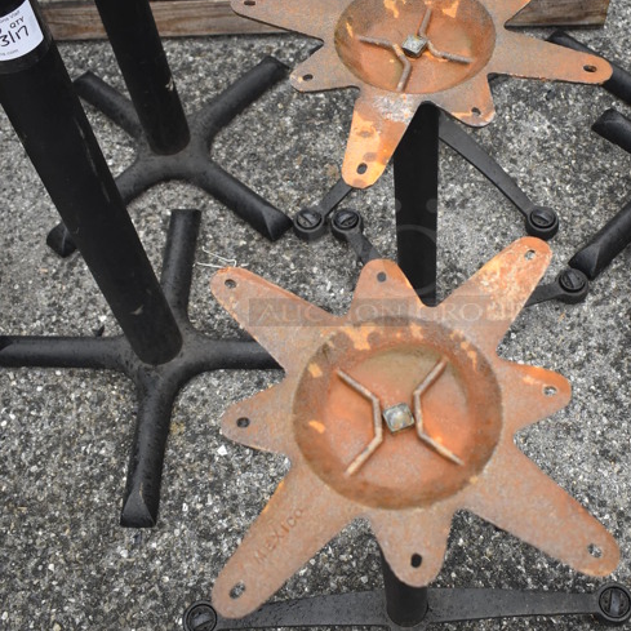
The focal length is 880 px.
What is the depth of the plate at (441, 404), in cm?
67.9
